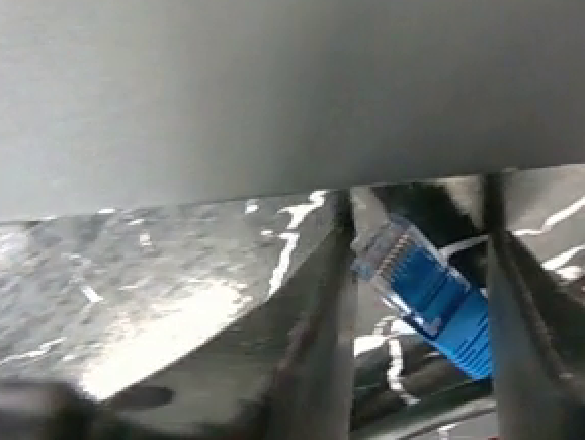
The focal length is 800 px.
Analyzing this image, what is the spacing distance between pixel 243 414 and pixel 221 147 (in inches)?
1.34

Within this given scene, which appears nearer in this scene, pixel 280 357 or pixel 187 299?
pixel 280 357

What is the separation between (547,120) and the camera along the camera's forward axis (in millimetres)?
82

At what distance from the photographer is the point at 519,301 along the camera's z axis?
0.325 ft

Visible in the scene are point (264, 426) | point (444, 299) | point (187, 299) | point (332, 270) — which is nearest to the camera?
point (264, 426)

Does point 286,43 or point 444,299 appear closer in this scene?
point 286,43

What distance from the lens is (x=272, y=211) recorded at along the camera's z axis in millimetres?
149

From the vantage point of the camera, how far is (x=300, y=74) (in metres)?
0.082

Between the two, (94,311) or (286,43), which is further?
(94,311)

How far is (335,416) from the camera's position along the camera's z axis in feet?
0.315

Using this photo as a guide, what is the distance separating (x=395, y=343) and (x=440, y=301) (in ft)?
0.106

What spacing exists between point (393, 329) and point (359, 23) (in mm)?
98

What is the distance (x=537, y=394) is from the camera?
0.239 ft

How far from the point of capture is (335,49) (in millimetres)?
80

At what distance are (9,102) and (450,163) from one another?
4.7 cm

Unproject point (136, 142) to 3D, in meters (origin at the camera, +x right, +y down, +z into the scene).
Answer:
(-0.017, -0.008, 0.089)

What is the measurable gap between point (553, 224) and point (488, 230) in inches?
0.49

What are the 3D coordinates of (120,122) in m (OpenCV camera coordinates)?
(-0.018, -0.010, 0.088)

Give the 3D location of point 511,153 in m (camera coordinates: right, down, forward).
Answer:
(0.024, -0.007, 0.085)

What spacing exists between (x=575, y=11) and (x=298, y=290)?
0.171 feet

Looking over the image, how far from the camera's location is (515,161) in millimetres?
86

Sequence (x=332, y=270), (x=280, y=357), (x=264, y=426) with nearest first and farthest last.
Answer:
(x=264, y=426) < (x=280, y=357) < (x=332, y=270)

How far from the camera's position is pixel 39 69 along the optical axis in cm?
8.5
